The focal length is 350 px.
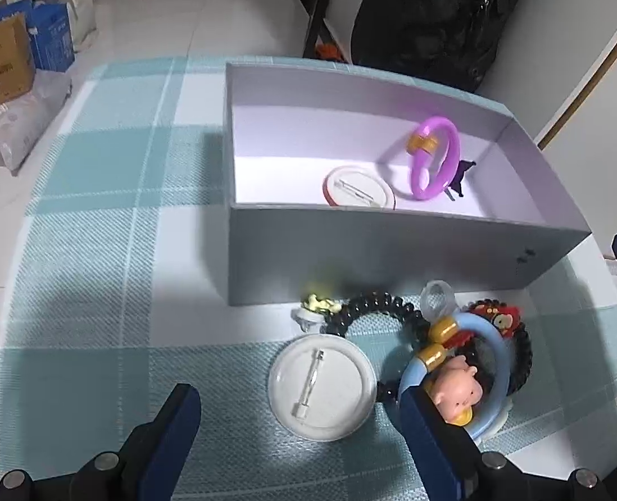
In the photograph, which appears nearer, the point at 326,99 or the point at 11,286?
the point at 11,286

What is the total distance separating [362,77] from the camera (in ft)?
0.531

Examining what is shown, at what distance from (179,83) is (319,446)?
0.255 m

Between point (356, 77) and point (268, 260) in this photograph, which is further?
point (356, 77)

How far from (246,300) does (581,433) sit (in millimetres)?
211

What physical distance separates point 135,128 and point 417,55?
0.425 m

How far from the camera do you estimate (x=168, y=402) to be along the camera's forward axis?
0.297 ft

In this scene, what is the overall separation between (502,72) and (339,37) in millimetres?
863

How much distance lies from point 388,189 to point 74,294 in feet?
0.570

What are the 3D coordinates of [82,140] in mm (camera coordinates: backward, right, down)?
(-179, -141, -76)

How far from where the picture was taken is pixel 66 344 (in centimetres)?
11.4

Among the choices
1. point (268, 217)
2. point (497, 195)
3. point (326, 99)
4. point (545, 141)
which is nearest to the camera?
point (268, 217)

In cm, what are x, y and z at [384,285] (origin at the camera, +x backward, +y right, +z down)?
(-15.0, 3.4, 1.5)

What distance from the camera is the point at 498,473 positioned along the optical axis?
6.0 cm

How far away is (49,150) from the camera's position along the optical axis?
0.169m

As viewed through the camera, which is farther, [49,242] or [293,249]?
[49,242]

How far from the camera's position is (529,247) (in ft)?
0.463

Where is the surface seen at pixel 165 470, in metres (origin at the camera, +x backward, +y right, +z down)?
(-0.070, -0.037, 0.055)

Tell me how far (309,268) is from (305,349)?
0.031 metres

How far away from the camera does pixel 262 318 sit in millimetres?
142

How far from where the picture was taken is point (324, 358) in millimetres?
127

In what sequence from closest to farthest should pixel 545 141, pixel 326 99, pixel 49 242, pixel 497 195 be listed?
pixel 49 242
pixel 326 99
pixel 497 195
pixel 545 141

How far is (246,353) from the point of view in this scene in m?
0.132
